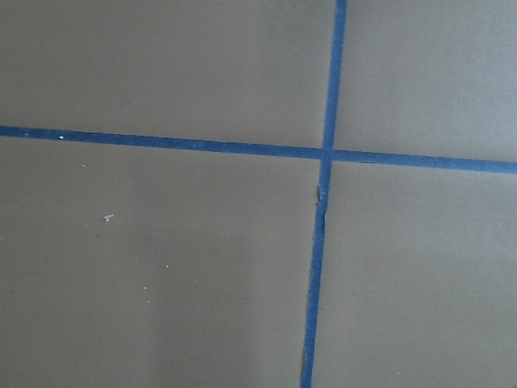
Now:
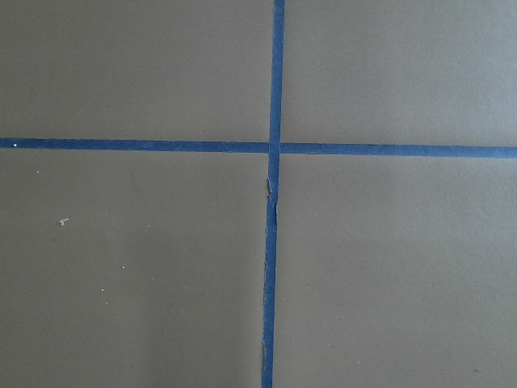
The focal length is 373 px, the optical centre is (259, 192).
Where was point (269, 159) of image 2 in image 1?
[321, 166]
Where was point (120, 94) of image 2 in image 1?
[171, 90]
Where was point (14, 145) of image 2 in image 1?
[61, 138]
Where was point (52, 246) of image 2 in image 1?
[96, 242]
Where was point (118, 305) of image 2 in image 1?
[161, 303]
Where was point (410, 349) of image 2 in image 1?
[451, 363]
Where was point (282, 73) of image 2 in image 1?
[339, 77]
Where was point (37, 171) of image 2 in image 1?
[83, 165]
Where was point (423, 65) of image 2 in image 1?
[486, 77]
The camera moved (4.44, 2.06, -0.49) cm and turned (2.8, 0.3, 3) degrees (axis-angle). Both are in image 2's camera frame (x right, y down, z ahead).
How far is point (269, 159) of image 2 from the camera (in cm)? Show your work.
Same point in image 1: (321, 166)
Lens distortion: small
Corrected for the turn = (321, 166) rotated by (-2.8, -0.3, -3) degrees = (318, 181)
Shift in x = 318 − 269 = 49 px
Pixels from centre = 318 − 259 = 59 px
Depth = (focal length × move right − pixels from centre × move ahead) ÷ shift = (373 × 4.44 − 59 × (-0.49)) ÷ 49 = (1656.12 − (-28.91)) ÷ 49 = 1685.03 ÷ 49 = 34.4 cm
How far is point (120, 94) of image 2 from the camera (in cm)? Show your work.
Same point in image 1: (171, 90)
Lens distortion: small
Corrected for the turn = (171, 90) rotated by (-2.8, -0.3, -3) degrees = (165, 114)
Shift in x = 165 − 120 = 45 px
Pixels from centre = 165 − 259 = -94 px
Depth = (focal length × move right − pixels from centre × move ahead) ÷ shift = (373 × 4.44 − (-94) × (-0.49)) ÷ 45 = (1656.12 − 46.06) ÷ 45 = 1610.06 ÷ 45 = 35.8 cm
